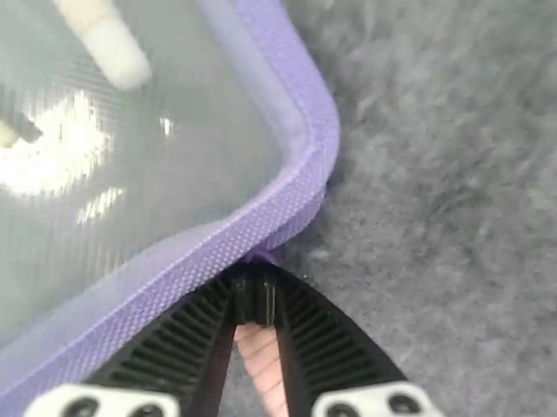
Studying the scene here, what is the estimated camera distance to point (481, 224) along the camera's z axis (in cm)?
12.9

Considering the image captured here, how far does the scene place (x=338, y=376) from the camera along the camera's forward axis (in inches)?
3.34

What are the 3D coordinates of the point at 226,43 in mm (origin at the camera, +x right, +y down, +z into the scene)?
(-14, -47, 114)

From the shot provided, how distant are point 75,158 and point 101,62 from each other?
31 millimetres

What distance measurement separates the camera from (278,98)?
11.4cm

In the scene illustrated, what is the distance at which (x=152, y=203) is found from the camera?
0.132 m

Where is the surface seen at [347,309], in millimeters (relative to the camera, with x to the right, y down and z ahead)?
(26, 37, 141)

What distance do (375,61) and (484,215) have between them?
61 millimetres

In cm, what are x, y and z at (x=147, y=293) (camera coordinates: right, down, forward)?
(-3.6, 2.5, 11.3)

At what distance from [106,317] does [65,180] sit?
46 mm

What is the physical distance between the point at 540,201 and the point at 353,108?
0.220ft

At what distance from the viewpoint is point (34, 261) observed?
0.132m

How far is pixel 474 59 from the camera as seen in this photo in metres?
0.114

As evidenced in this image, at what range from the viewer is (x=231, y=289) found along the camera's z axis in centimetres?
11.7

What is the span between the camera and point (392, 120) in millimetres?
120

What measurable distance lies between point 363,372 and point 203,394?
1.39 inches

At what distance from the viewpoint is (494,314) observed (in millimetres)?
140
